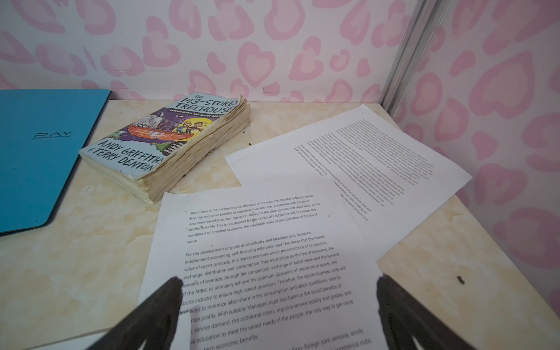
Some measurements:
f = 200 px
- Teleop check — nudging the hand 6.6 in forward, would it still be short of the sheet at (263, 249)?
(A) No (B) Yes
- A
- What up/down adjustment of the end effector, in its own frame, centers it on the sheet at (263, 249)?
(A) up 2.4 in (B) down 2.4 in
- B
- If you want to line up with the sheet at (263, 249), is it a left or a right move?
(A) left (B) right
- A
